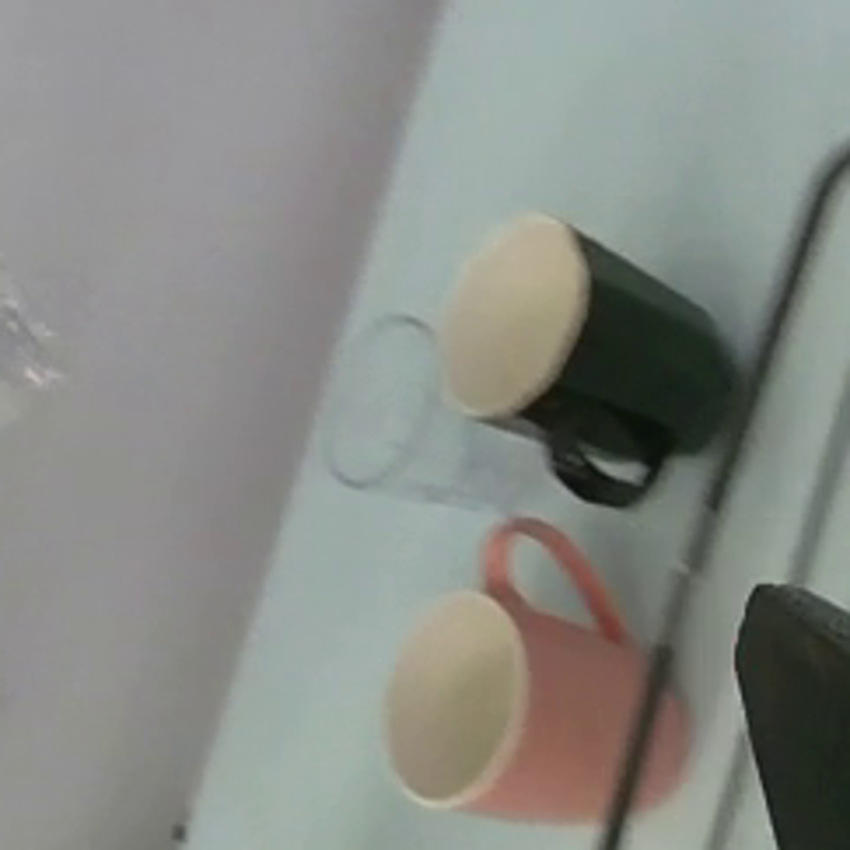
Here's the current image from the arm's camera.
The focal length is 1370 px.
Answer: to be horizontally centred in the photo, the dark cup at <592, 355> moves left.
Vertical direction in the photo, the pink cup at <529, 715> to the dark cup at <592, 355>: up.
